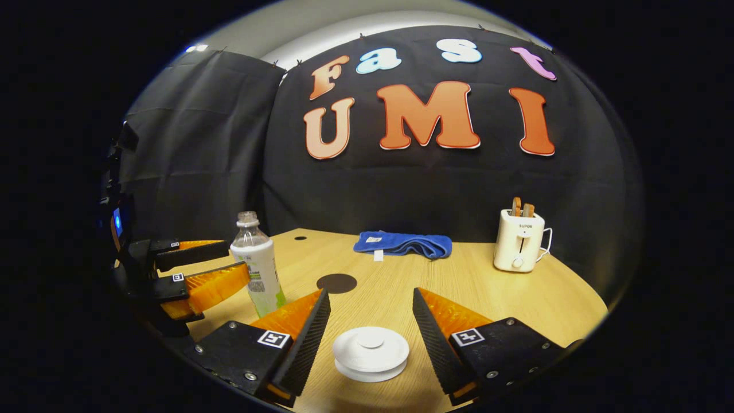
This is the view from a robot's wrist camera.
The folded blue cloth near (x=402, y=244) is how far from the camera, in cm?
57.1
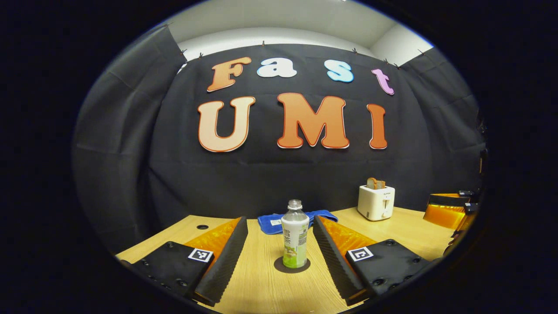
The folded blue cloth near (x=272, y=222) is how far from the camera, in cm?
52.4
